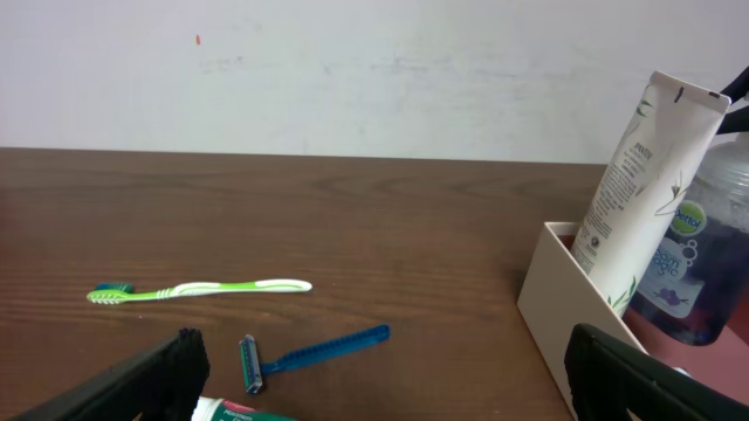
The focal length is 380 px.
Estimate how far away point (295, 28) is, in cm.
51.9
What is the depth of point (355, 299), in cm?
34.6
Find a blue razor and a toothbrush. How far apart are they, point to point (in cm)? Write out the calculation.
Blue razor: pixel (308, 356), depth ≈ 28.9 cm
Toothbrush: pixel (112, 292), depth ≈ 33.0 cm
Gap across the image ≈ 18.3 cm
Depth gap = 33.0 - 28.9 = 4.1 cm
Total distance = √(gap across the image² + depth gap²) = √(18.3² + 4.1²) = 18.8 cm
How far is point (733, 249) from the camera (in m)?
0.237
